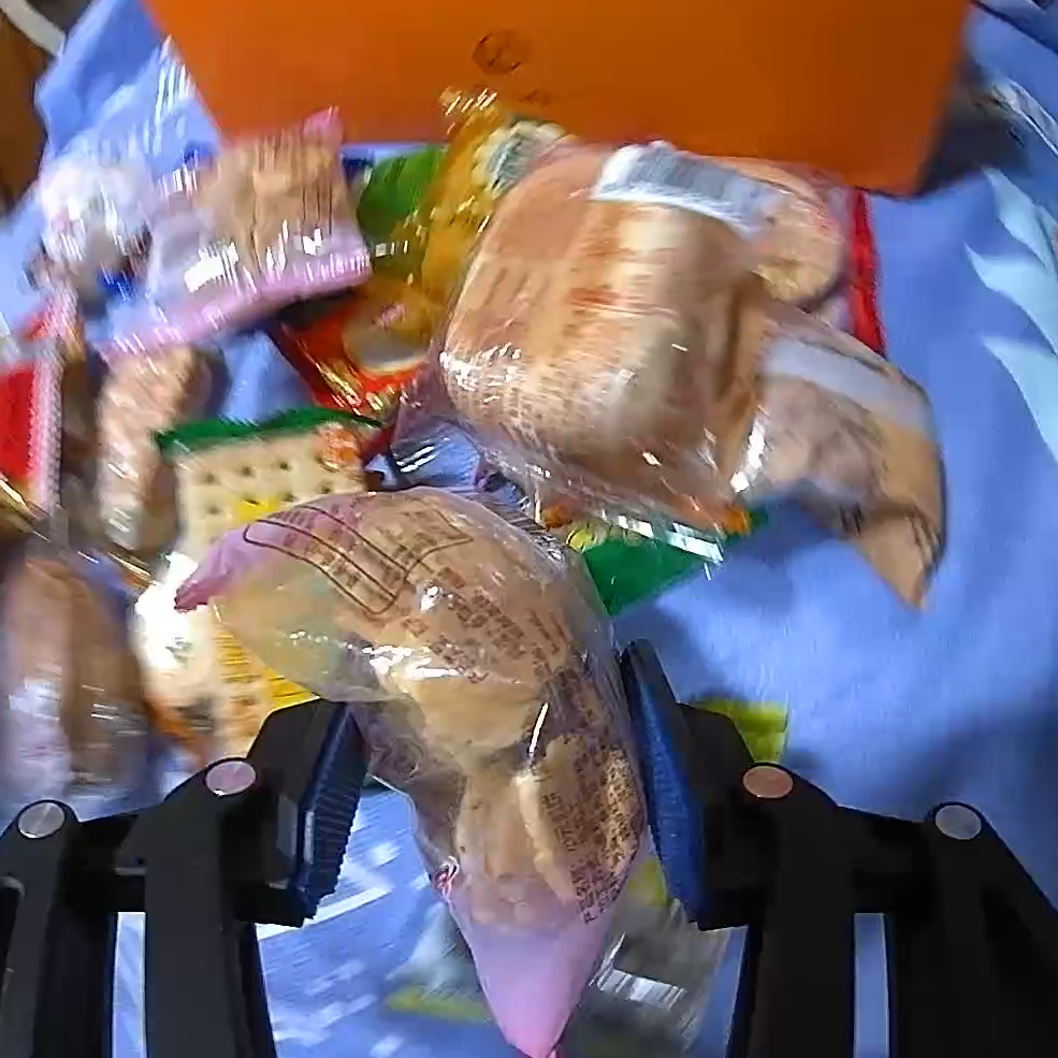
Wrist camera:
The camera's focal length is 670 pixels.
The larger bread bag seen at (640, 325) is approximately 73 mm in width.
